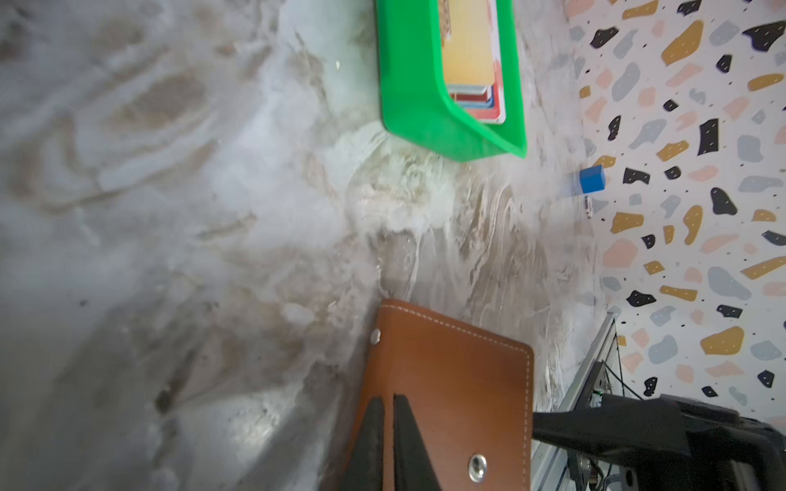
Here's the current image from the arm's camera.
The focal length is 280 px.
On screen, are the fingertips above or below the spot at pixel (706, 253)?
Below.

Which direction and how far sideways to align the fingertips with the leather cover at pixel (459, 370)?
Right 3.0 cm.

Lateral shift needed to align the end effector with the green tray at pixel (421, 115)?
Right 1.5 cm.

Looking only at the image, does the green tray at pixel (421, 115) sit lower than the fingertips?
No.

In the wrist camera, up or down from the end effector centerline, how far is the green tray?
Up 8.5 cm.

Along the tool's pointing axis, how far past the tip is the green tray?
About 7.2 cm.

